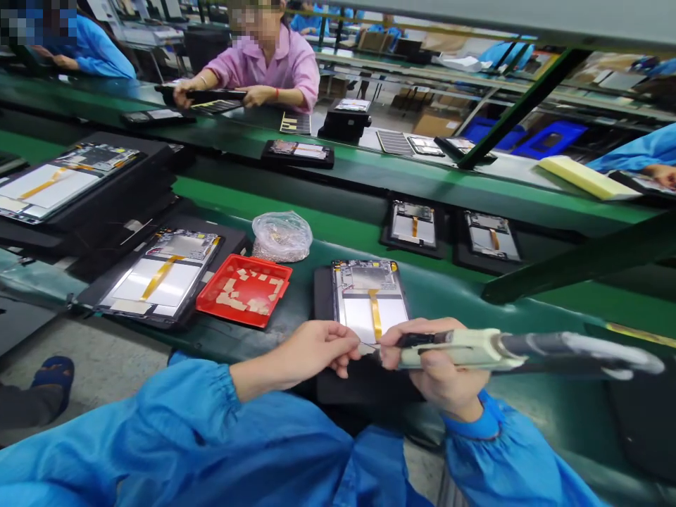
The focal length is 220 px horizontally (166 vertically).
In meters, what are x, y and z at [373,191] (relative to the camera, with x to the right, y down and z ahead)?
(0.108, -0.263, 0.733)

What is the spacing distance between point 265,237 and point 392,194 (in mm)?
456

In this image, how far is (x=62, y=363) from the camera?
0.772 meters

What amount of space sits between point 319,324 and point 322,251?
25.6 centimetres

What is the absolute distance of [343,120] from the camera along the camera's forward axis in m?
0.857

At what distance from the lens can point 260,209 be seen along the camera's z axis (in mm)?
543

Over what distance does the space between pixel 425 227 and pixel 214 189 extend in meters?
0.559

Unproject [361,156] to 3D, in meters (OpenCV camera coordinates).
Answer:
(0.083, -0.480, 0.854)

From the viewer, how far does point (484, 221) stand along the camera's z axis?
68.4 centimetres

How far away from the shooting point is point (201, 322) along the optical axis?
0.349m

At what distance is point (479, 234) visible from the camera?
638mm

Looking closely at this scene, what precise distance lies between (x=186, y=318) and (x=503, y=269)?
67.1 centimetres

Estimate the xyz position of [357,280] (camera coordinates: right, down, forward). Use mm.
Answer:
(30, 61, 398)

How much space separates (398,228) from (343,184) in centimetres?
28.6

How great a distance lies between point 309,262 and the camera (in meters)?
0.482

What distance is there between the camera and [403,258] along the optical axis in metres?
0.550

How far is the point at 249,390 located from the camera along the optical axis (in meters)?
0.213
